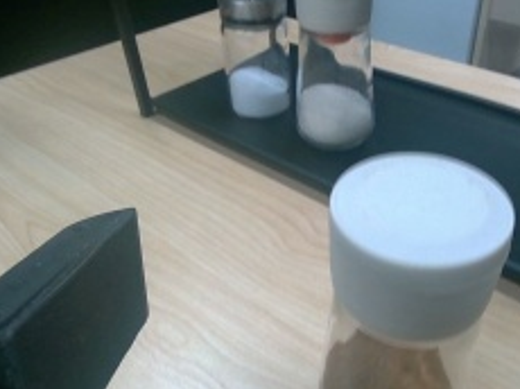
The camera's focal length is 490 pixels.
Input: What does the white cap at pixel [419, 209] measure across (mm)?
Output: 58 mm or so.
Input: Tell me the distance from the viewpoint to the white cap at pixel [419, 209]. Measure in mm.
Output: Its depth is about 167 mm.
